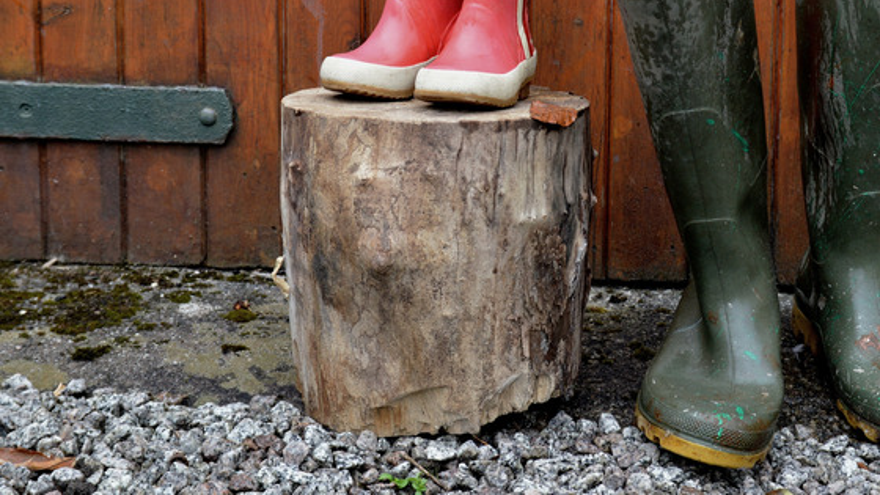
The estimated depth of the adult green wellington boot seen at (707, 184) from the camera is 1.3m.
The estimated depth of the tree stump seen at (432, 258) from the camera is 1.3m.
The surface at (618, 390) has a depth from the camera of 1.4m.
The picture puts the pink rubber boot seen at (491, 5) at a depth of 1.3m.
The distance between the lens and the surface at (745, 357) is 1.3m.
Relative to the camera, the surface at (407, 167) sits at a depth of 1.2m.
